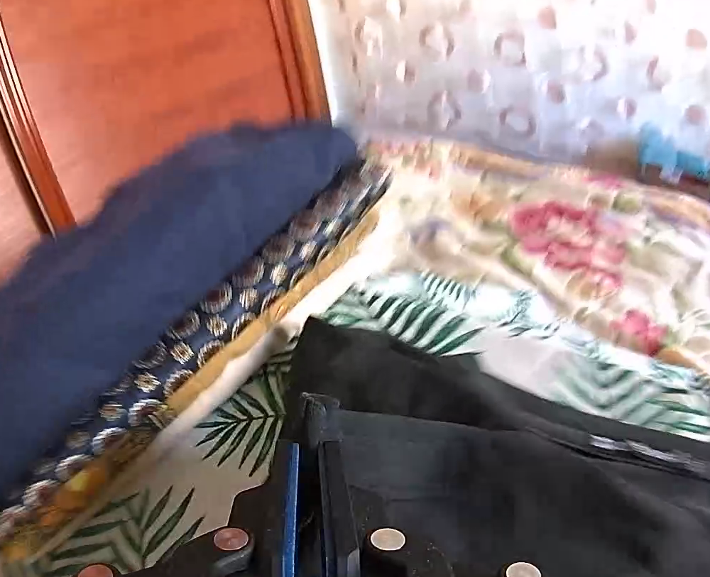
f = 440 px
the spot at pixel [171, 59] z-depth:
0.79 m
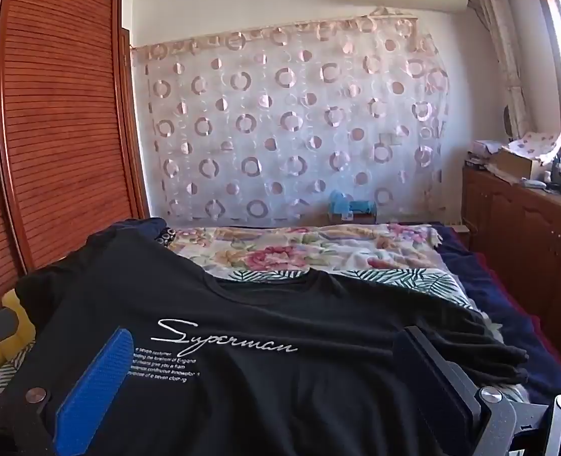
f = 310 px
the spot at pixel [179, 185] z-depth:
2.22 m
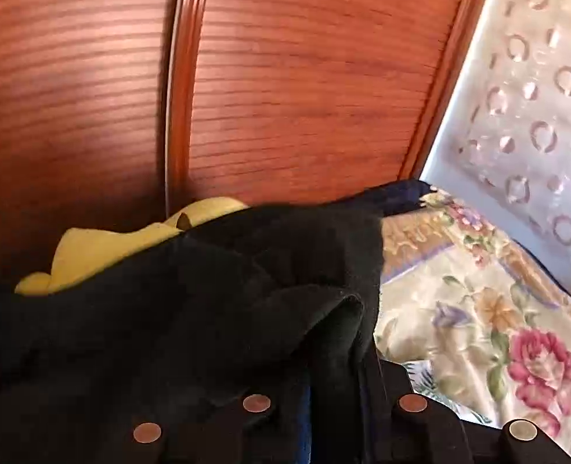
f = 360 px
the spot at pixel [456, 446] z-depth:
0.06 m
